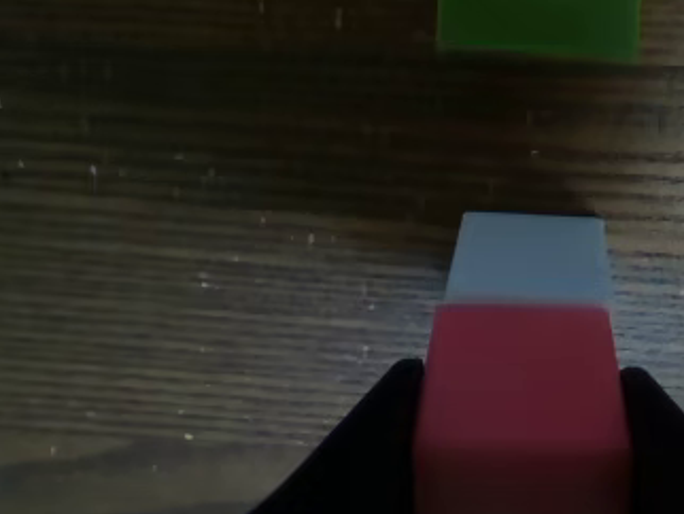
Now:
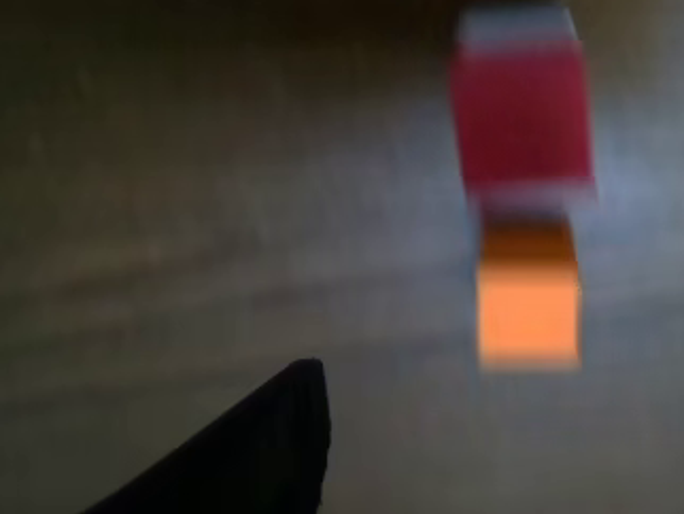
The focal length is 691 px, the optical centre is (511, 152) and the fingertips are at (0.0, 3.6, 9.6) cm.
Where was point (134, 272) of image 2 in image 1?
[25, 470]
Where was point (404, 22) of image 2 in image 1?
[399, 211]
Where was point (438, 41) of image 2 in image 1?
[444, 233]
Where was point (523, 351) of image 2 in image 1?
out of view
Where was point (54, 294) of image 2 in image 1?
out of view
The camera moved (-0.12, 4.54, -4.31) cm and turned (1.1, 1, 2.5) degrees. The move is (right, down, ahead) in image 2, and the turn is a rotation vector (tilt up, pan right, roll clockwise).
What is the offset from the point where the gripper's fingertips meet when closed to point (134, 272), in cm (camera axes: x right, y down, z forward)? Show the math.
Match in image 1: (25, 470)
Lens distortion: small
With the camera's turn undone = (25, 470) rotated by (-1.1, -1, -2.5) degrees = (17, 512)
Shift in y = 512 - 272 = 240 px
Pixels from centre = 512 - 152 = 360 px
Depth = (focal length * move down - pixels from centre * move ahead) / shift = (691 * 4.54 - 360 * (-4.31)) / 240 = (3137.14 - (-1551.6)) / 240 = 4688.74 / 240 = 19.5 cm
Right of the camera = (x - centre x) * depth / focal length = (134 - 511) * 19.5 / 691 = -10.6 cm
Down from the camera = (y - centre y) * depth / focal length = (272 - 152) * 19.5 / 691 = 3.4 cm
Offset = (right, down, depth) - fingertips = (-10.6, 3.4, 19.5) - (0.0, 3.6, 9.6) = (-10.6, -0.2, 9.9) cm
Between the fingers? no
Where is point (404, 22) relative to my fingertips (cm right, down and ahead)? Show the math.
Match in image 1: (399, 211)
Lens distortion: small
With the camera's turn undone = (399, 211) rotated by (-1.1, -1, -2.5) degrees = (389, 230)
Shift in y = 230 - 22 = 208 px
Pixels from centre = 230 - 152 = 78 px
Depth = (focal length * move down - pixels from centre * move ahead) / shift = (691 * 4.54 - 78 * (-4.31)) / 208 = (3137.14 - (-336.18)) / 208 = 3473.32 / 208 = 16.7 cm
Right of the camera = (x - centre x) * depth / focal length = (404 - 511) * 16.7 / 691 = -2.6 cm
Down from the camera = (y - centre y) * depth / focal length = (22 - 152) * 16.7 / 691 = -3.1 cm
Offset = (right, down, depth) - fingertips = (-2.6, -3.1, 16.7) - (0.0, 3.6, 9.6) = (-2.6, -6.7, 7.1) cm
Between the fingers? no
